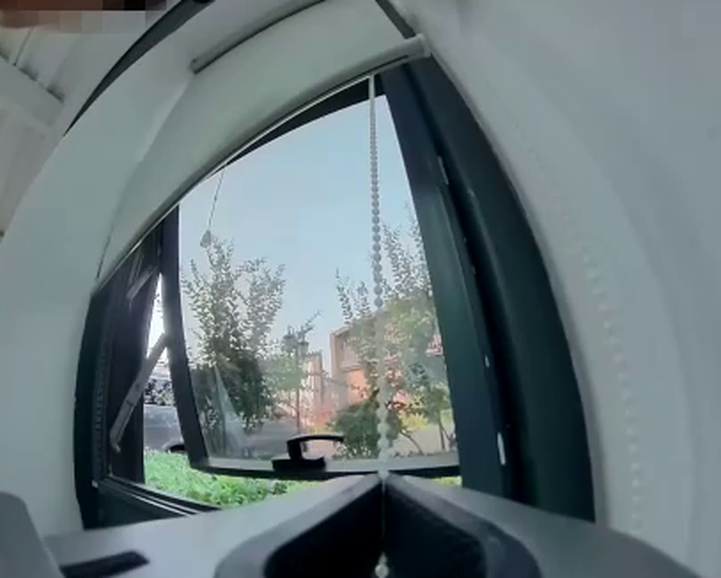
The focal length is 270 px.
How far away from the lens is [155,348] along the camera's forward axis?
57.2 cm

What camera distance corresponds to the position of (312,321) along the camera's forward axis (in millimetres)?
490

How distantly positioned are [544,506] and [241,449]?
0.60m

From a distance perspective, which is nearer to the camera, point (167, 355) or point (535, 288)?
point (535, 288)

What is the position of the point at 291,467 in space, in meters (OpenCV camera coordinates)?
(-0.142, 0.336, 0.438)

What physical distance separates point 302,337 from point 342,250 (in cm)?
17.7

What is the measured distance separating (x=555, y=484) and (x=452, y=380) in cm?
10.0

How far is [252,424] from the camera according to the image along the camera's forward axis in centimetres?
50.3

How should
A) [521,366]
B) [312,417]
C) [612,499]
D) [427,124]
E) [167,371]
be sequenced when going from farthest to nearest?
[167,371], [312,417], [427,124], [521,366], [612,499]

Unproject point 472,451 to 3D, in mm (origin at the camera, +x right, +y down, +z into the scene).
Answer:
(79, 113, 156)

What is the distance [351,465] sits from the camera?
0.41 metres

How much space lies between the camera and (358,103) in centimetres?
55.4

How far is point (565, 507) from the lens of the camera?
9.4 cm

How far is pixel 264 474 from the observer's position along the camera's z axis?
0.46 metres

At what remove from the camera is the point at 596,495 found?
0.288 feet

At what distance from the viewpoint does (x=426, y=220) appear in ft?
0.83

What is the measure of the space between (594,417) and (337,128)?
0.64 metres

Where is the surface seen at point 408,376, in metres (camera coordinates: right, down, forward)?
(0.076, 0.139, 0.405)

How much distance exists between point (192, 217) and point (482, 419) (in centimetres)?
81.3

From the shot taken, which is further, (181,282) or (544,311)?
(181,282)

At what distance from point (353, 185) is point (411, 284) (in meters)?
0.23

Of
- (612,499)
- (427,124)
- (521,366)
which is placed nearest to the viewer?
(612,499)

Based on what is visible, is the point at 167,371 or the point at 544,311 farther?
the point at 167,371
